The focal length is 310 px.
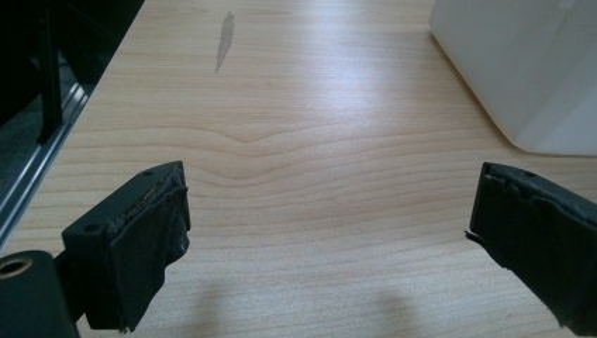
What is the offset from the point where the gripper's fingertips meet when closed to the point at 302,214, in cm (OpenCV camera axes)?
(-0.8, 1.3, 2.6)

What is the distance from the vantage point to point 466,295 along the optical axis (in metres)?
0.12

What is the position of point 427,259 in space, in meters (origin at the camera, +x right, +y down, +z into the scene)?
(0.055, 0.039, 0.130)

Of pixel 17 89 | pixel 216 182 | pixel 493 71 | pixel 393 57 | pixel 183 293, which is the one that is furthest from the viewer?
pixel 17 89

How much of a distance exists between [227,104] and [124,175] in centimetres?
7.1

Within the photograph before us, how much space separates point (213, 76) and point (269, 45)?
0.195 feet

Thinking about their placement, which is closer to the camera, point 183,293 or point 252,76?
point 183,293

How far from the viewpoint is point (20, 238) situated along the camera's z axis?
0.391 ft

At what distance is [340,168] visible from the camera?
0.525 feet

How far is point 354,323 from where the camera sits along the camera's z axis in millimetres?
111

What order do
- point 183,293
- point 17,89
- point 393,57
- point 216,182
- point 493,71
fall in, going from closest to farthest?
point 183,293 → point 216,182 → point 493,71 → point 393,57 → point 17,89

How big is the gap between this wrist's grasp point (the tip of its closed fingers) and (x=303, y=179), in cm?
4.0

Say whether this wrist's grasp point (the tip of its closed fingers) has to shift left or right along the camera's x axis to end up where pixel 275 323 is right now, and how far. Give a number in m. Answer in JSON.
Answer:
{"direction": "left", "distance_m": 0.018}

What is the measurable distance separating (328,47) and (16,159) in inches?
37.98

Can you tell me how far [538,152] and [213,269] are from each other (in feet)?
0.64

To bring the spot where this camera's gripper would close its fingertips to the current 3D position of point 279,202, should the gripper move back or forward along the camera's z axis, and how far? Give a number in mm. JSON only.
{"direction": "forward", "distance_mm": 29}

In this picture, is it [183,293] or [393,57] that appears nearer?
[183,293]

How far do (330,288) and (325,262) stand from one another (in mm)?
10

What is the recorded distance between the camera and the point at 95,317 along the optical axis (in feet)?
0.20

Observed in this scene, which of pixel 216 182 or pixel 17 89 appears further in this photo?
pixel 17 89

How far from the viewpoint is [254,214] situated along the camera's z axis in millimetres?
137

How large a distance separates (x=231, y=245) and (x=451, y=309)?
9.0 centimetres

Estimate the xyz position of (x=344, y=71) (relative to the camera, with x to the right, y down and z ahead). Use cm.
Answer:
(3.3, -7.2, 22.3)

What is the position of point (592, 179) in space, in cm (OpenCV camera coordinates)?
(16.6, 0.6, 17.2)

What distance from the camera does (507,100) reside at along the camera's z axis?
182mm

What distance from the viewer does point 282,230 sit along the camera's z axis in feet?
0.44

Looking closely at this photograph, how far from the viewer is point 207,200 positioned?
0.14 m
